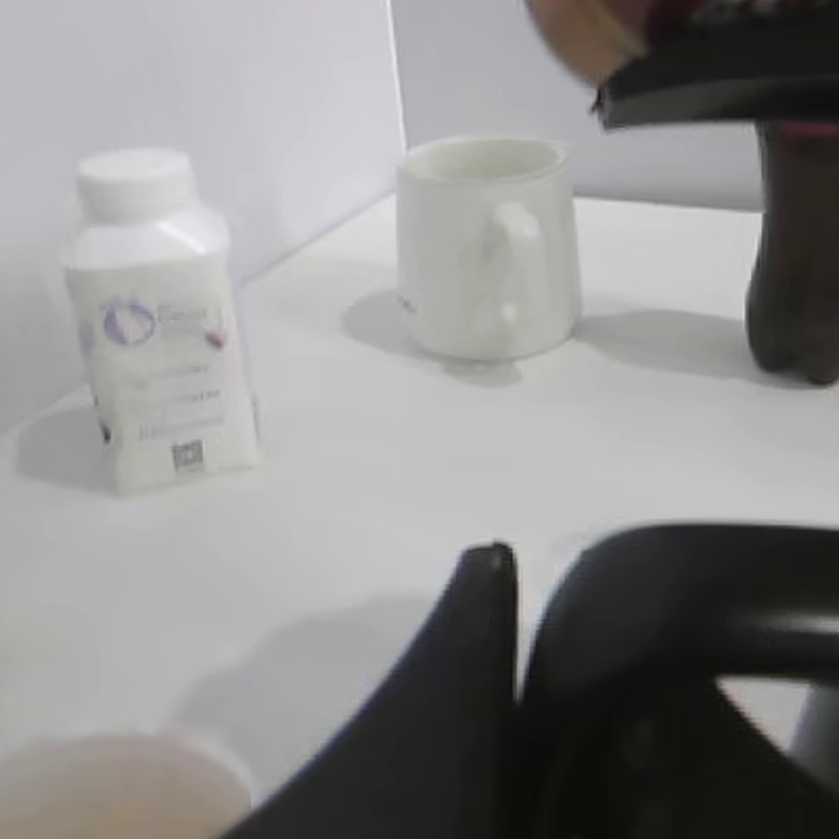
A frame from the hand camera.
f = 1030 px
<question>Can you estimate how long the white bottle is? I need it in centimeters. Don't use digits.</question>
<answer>thirteen centimetres</answer>
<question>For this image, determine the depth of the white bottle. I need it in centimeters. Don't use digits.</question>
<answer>thirty-eight centimetres</answer>
